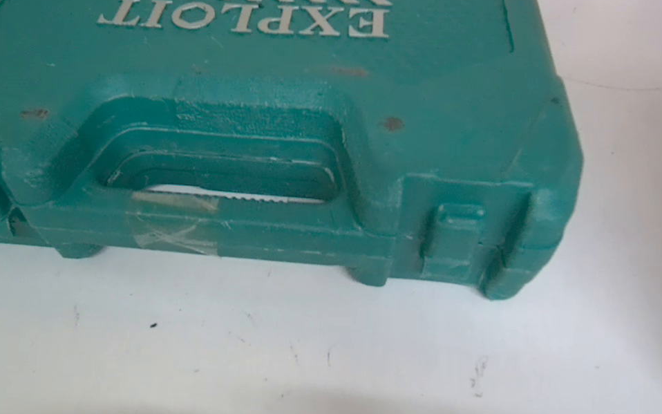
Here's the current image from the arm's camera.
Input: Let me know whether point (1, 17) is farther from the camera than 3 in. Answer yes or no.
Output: Yes.
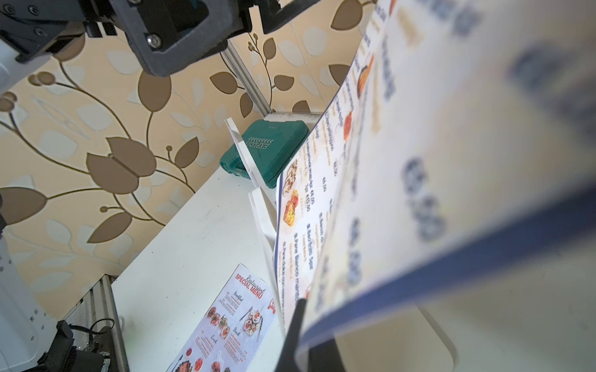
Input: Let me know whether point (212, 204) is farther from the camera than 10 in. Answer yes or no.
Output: Yes.
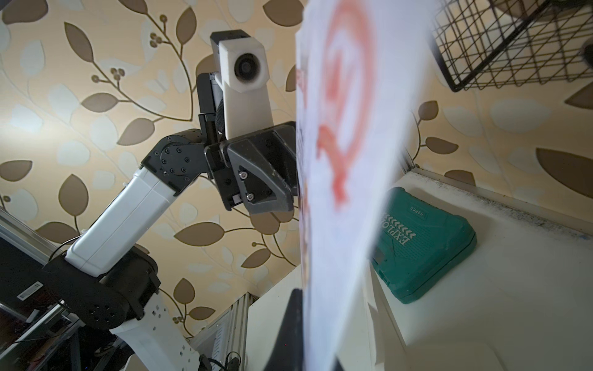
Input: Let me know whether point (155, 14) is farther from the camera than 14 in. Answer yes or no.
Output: Yes.
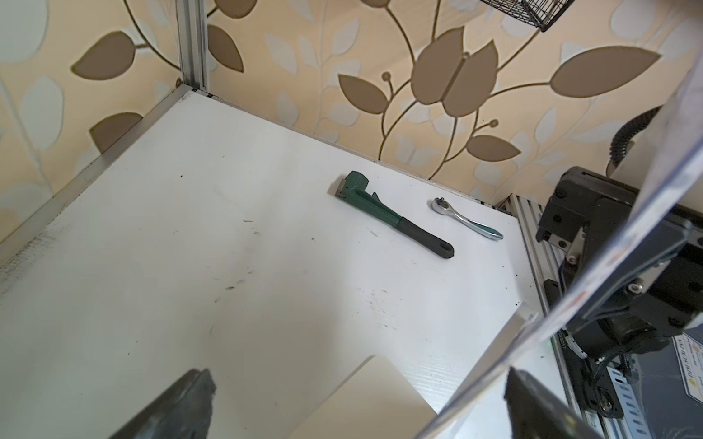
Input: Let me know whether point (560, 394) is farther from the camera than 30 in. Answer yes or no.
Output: No.
